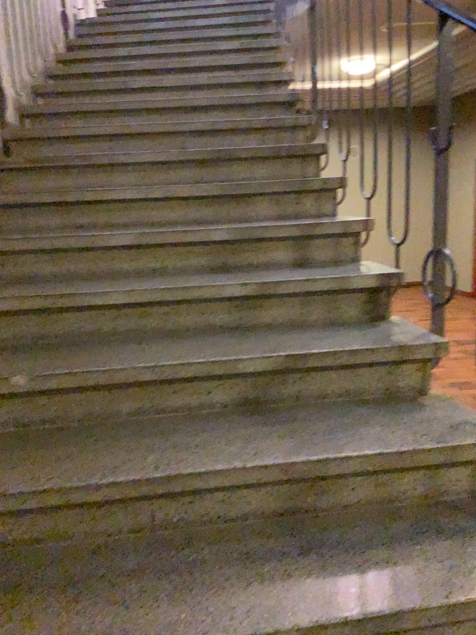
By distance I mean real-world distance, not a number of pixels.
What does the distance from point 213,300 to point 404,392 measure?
2.22ft

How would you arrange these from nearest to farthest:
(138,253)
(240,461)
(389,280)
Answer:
(240,461), (389,280), (138,253)

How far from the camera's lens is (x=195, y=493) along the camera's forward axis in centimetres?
127

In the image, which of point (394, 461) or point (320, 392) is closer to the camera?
point (394, 461)

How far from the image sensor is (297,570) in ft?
3.60

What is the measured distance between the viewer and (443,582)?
41.3 inches

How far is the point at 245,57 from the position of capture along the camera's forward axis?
362 centimetres

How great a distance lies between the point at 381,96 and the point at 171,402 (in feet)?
4.50

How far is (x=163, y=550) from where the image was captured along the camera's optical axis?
118cm

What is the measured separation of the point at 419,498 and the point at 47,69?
3568mm

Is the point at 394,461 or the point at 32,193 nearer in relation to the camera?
the point at 394,461

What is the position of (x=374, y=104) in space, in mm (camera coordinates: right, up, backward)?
(540, 810, -2074)

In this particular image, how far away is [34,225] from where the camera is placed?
6.88 feet

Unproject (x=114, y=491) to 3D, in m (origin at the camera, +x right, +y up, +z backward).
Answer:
(-0.28, -0.42, -1.22)

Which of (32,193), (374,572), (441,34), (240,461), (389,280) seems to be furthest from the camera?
(32,193)

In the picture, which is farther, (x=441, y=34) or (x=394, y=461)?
(x=441, y=34)

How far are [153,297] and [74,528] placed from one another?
2.45ft

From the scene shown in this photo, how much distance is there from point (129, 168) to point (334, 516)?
183cm

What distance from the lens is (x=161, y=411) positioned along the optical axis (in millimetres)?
1495

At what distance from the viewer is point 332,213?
2266 millimetres

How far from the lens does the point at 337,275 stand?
6.13 ft

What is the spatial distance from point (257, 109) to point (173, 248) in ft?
4.18

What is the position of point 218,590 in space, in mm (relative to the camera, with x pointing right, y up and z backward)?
(-37, -558, -1053)
